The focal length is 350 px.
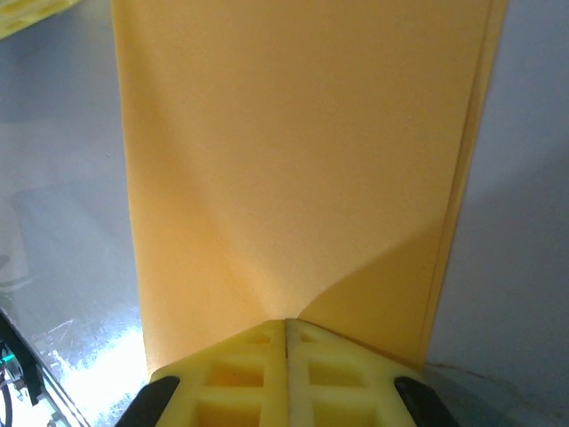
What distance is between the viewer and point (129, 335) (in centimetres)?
16.2

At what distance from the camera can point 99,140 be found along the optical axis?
0.411 ft

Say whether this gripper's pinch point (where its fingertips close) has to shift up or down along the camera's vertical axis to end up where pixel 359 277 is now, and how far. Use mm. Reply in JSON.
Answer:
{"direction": "up", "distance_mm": 20}

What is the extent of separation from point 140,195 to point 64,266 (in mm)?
106

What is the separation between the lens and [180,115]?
3.70 inches

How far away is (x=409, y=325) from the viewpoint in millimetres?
70

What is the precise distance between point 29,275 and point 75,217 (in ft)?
0.39

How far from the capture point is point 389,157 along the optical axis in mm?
63

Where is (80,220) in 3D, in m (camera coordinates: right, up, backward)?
(-0.091, -0.003, -0.157)

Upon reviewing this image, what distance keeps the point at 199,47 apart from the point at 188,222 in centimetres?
4.9

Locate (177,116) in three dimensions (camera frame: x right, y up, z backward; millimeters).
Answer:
(-29, 27, -95)

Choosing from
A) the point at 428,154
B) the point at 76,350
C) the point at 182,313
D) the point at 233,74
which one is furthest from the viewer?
the point at 76,350

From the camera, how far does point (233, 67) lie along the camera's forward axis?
7.8 cm

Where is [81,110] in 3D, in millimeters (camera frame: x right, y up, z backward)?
(-74, 38, -127)

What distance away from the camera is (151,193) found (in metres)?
0.11

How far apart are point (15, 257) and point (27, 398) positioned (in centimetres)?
20.3

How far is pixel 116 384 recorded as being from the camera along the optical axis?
0.19m

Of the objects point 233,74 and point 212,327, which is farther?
point 212,327

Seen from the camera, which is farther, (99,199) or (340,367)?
(99,199)

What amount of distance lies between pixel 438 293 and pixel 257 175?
0.05 meters

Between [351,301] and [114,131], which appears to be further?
[114,131]

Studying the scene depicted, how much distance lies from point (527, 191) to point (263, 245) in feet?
0.19

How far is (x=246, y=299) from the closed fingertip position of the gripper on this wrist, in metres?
0.02

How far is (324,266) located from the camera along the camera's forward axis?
7.9 cm

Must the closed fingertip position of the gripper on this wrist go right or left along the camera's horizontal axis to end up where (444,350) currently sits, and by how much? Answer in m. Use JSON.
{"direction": "right", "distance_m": 0.030}

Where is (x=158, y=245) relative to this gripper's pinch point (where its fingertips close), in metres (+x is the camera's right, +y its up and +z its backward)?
(-0.044, 0.022, -0.027)

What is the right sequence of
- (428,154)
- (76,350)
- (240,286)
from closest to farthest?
(428,154), (240,286), (76,350)
